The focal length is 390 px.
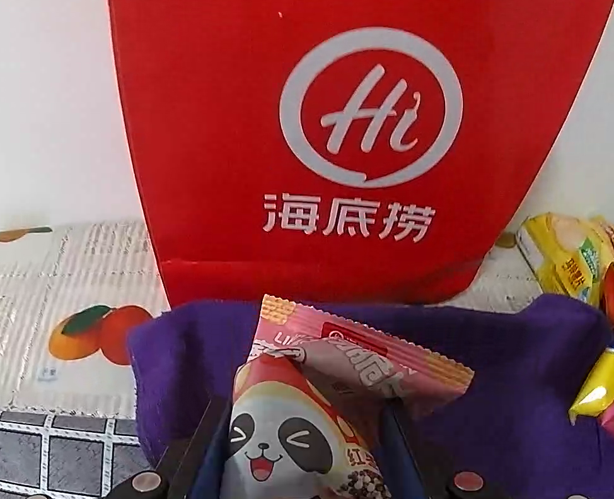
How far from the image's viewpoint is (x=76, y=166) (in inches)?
11.15

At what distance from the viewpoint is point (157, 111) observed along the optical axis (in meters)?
0.16

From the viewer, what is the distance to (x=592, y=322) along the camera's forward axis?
0.828 feet

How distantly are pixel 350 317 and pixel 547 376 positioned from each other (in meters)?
0.17

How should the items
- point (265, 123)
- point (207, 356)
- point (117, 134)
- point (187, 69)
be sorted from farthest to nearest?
point (117, 134)
point (207, 356)
point (265, 123)
point (187, 69)

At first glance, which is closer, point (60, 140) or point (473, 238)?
point (473, 238)

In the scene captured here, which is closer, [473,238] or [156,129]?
[156,129]

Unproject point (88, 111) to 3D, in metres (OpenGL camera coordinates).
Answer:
(-0.167, 0.114, -0.255)

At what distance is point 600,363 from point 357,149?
0.17 m

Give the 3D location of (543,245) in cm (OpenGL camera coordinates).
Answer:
(22.8, 1.2, -32.5)

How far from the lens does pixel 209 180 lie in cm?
18.9

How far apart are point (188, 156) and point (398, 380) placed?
13.7cm

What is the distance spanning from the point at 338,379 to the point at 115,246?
0.869 ft

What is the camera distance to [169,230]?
0.21 meters

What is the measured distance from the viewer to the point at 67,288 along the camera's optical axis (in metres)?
0.27

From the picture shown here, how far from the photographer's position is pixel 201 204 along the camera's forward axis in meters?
0.20

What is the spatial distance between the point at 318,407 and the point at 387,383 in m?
0.02

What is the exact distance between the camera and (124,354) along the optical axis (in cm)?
23.3

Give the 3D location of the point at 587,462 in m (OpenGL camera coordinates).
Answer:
(0.213, -0.148, -0.200)

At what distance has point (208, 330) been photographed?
0.22 m

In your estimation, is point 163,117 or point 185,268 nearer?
point 163,117

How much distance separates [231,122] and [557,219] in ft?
1.05

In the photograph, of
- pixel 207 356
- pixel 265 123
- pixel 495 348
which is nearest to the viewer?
pixel 265 123
